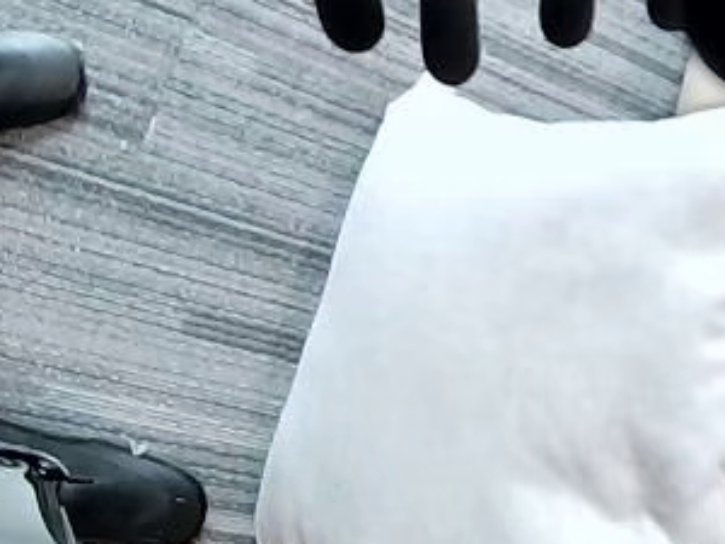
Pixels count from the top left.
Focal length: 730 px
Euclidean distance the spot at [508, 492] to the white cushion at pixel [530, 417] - 3.5 centimeters
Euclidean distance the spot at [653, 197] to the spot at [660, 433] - 10.7 centimeters
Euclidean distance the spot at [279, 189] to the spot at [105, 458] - 23.0 centimeters
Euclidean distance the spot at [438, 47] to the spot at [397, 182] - 33.2 centimeters
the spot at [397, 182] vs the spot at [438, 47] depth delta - 33.2 centimeters
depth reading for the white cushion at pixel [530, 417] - 34.7 centimeters
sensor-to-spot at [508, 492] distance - 34.8 centimeters
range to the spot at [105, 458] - 60.2 centimeters
